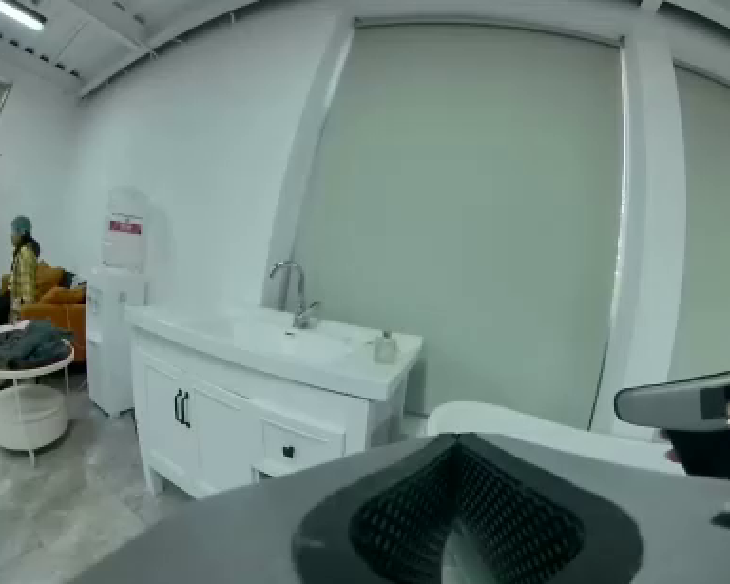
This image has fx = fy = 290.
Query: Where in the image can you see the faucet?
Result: (x=301, y=314)
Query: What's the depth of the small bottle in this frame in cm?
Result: About 89.9 centimeters from the camera.
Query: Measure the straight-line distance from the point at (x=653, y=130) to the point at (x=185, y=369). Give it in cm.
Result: Close to 201.0 centimeters.
